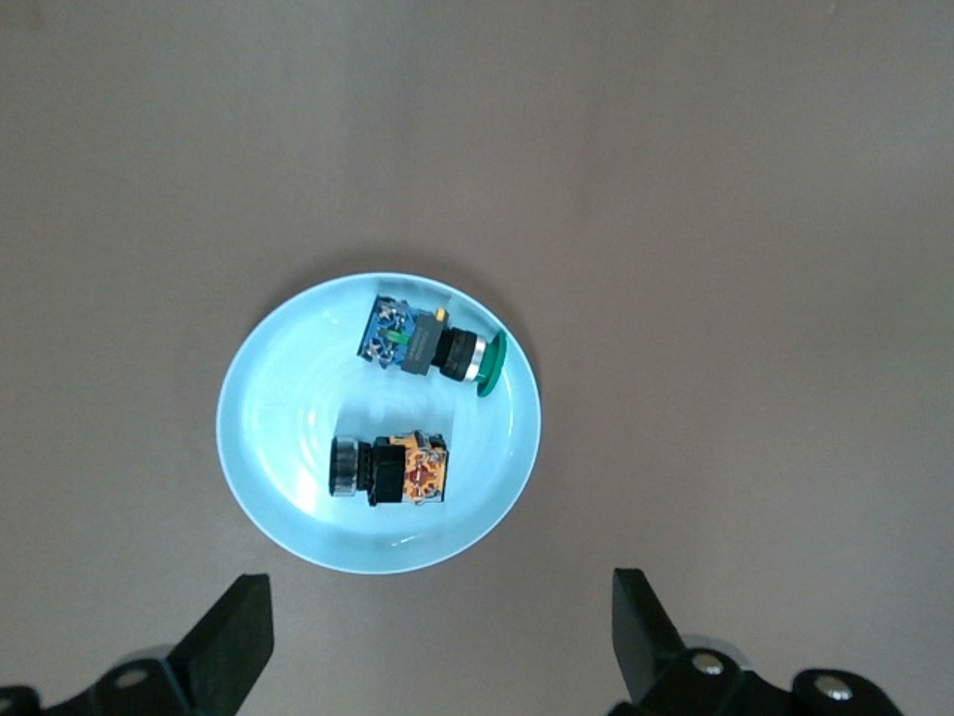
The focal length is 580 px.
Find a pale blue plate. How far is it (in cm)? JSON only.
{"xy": [300, 388], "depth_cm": 33.7}
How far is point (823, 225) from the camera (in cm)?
37.0
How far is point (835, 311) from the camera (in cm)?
38.7
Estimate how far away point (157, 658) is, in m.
0.109
